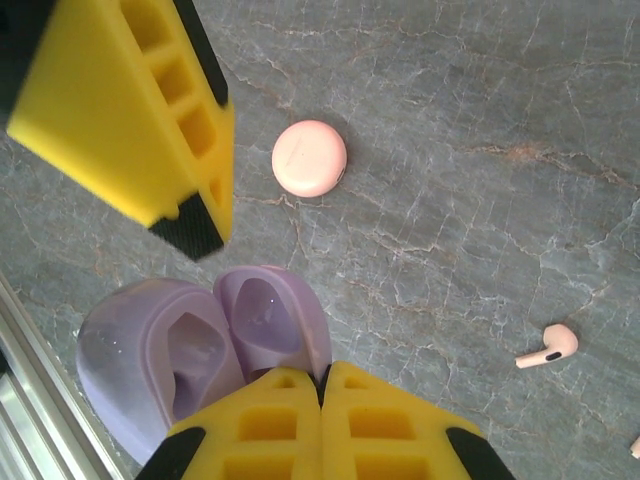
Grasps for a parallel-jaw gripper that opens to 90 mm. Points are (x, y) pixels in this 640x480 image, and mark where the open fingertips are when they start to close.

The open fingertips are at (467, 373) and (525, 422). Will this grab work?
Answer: No

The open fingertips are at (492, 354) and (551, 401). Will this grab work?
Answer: No

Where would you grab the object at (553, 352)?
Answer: [[517, 325], [575, 377]]

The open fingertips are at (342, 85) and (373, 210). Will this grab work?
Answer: No

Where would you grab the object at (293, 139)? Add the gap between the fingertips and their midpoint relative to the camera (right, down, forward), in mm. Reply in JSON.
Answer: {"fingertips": [[284, 206], [343, 117]], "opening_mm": 71, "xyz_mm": [-7, -49, 260]}

